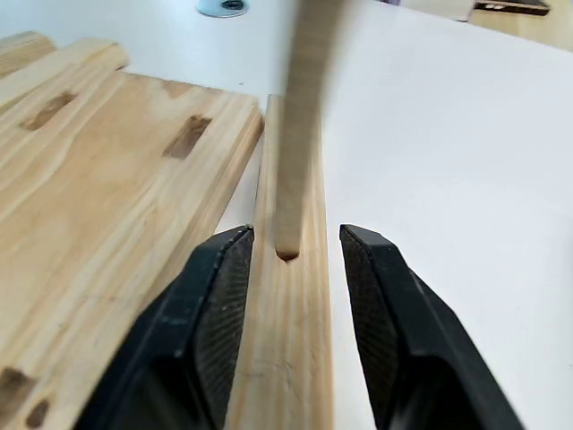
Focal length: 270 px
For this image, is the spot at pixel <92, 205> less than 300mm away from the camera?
yes
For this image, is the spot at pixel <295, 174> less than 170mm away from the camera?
yes
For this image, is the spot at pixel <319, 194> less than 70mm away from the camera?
no
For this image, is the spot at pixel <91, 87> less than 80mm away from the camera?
no
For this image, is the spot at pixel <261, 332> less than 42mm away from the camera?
no
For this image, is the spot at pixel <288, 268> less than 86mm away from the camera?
no
